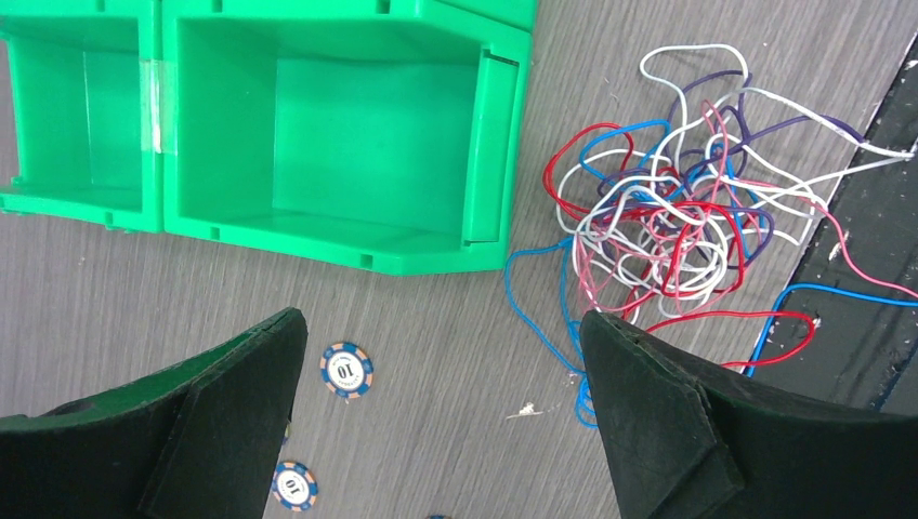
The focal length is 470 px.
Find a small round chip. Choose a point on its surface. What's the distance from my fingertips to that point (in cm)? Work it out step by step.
Where the fingertips would meet: pixel (449, 318), depth ≈ 14.9 cm
Small round chip: pixel (345, 364), depth ≈ 32.2 cm
Forward = object depth − fingertip depth = 32.2 − 14.9 = 17.3 cm
Right of the fingertips ≈ -7.5 cm
Down from the fingertips ≈ 5.4 cm
Total distance = √(forward² + right² + down²) = √(17.3² + (-7.5)² + 5.4²) = 19.6 cm
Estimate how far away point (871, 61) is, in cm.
21.9
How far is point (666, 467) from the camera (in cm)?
9.2
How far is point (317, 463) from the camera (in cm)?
34.6
